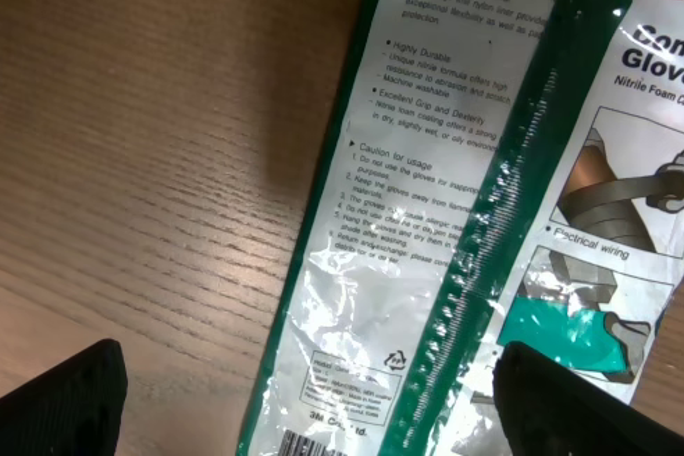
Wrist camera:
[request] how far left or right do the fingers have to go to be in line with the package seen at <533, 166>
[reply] 7.3 centimetres to the right
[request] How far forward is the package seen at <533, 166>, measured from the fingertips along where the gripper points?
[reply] 6.4 centimetres
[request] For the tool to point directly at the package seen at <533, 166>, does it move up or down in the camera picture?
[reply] up
